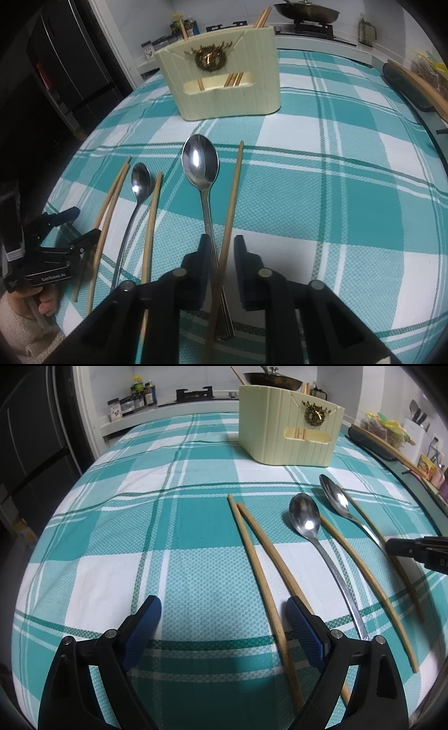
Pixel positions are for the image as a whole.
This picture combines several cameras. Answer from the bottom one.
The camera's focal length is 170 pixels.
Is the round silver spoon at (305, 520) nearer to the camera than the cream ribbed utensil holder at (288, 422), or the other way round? The round silver spoon.
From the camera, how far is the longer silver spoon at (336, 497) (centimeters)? 16.7 centimeters.
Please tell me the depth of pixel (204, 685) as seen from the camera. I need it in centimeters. 8.4 centimeters.
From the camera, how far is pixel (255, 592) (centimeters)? 12.3 centimeters.
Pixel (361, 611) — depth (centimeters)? 10.5 centimeters.
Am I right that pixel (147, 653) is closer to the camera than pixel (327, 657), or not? No.
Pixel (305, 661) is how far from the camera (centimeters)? 8.9 centimeters.
